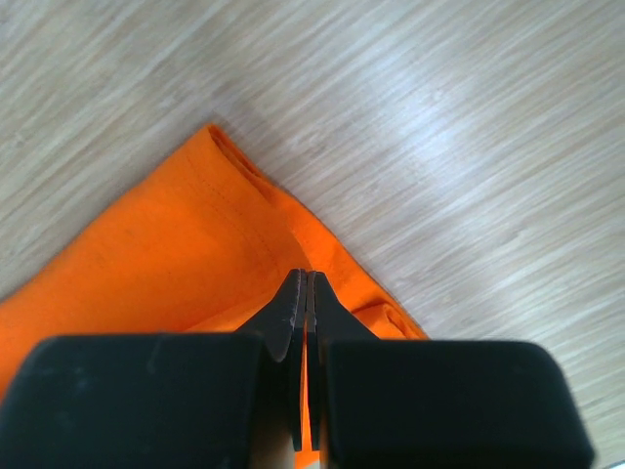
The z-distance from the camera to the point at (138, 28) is 15.7 centimetres.
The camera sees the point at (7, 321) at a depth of 21.1 centimetres.
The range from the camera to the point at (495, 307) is 22.9 centimetres.
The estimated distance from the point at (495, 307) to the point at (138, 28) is 23.5 centimetres.
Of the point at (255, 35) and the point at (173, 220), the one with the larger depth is the point at (173, 220).
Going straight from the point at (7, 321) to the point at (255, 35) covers 20.4 centimetres.
